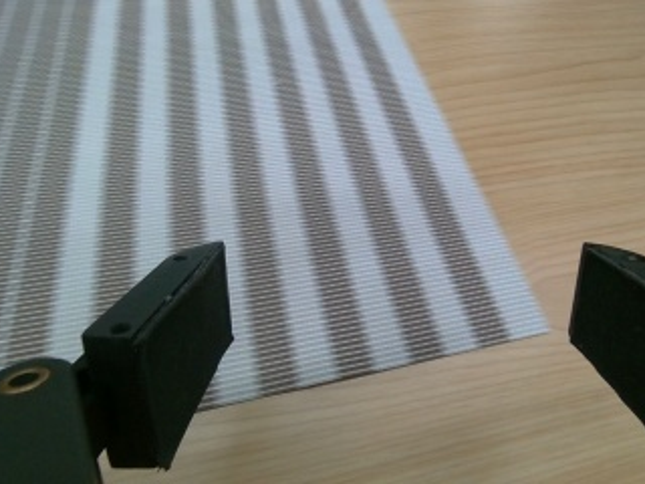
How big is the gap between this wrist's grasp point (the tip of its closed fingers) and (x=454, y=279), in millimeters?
43

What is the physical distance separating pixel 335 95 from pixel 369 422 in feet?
0.457

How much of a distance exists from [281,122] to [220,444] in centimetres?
12.5

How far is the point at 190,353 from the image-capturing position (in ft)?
0.259

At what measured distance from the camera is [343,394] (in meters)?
0.126

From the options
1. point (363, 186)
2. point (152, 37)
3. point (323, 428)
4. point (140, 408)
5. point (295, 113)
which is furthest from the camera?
point (152, 37)

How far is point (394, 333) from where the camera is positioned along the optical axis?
0.136 metres

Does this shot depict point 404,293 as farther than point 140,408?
Yes

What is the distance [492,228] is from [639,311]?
9.2 centimetres

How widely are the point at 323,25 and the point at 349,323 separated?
16.6 centimetres

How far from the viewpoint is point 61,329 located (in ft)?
0.442

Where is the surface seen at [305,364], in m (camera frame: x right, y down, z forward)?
(-0.005, 0.036, 0.130)

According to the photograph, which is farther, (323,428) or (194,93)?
(194,93)

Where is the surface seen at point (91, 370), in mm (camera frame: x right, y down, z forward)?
(-33, 18, 66)

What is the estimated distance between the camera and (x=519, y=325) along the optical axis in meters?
0.138

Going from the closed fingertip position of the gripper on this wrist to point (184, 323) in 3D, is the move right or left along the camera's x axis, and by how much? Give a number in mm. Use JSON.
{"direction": "left", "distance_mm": 44}

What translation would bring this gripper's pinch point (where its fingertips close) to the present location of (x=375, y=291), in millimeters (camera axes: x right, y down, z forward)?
(-2, 9, 32)

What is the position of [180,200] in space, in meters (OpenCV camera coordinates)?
(-0.050, -0.015, 0.162)

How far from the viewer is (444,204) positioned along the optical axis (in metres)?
0.165

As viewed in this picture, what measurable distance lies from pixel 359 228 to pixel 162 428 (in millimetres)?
102

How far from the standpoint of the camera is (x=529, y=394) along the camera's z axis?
0.414ft

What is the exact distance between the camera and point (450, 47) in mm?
224

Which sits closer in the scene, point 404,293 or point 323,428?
point 323,428

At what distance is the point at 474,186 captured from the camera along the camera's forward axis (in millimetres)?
171

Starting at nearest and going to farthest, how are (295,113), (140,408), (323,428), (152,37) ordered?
(140,408) < (323,428) < (295,113) < (152,37)

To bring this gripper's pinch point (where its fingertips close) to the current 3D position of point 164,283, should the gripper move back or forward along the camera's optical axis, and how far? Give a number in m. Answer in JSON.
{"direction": "back", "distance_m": 0.033}

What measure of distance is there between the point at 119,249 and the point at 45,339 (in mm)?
34
